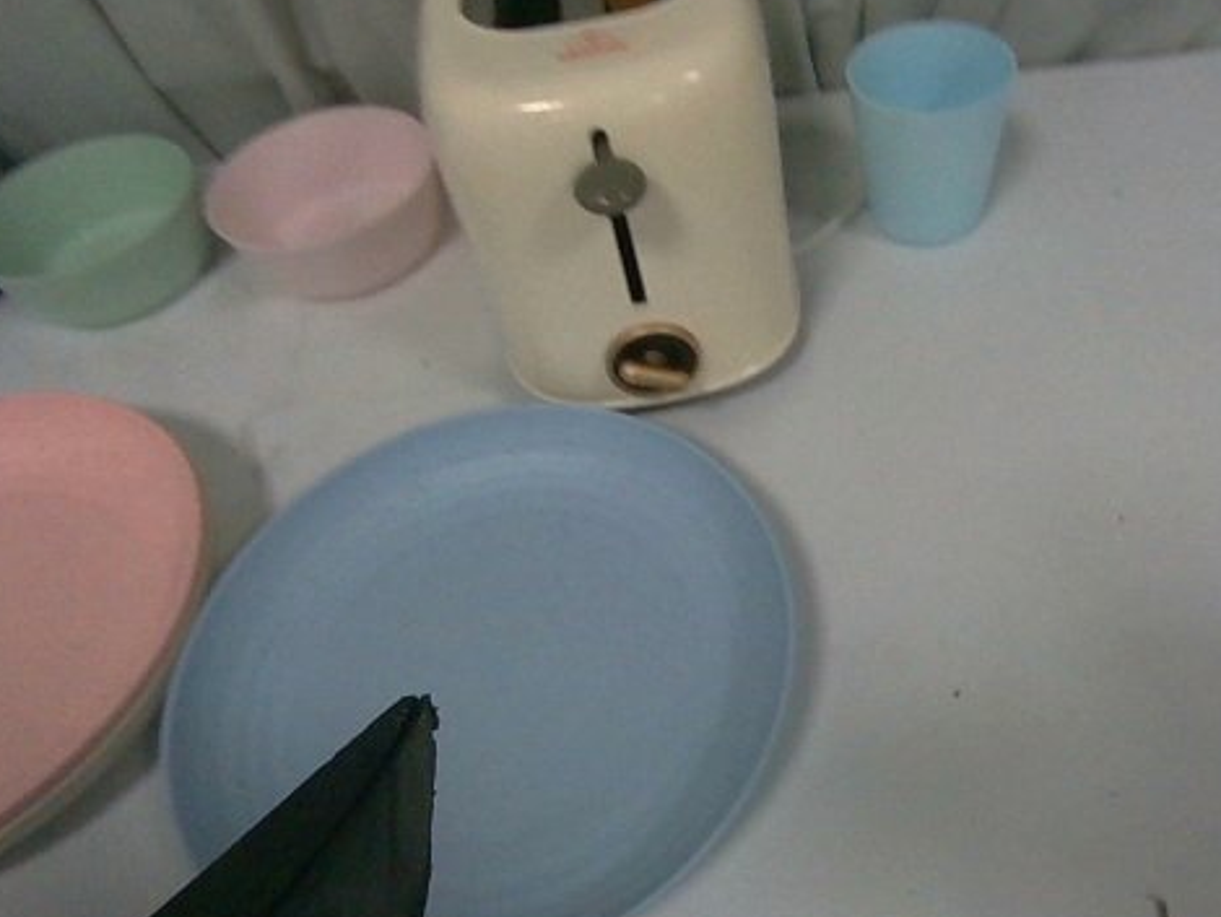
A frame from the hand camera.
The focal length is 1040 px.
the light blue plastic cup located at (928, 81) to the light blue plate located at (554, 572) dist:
30.0 centimeters.
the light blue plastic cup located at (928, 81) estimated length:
10.5 centimeters.
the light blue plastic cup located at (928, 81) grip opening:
6.4 centimeters.
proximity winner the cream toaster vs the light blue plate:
The cream toaster.
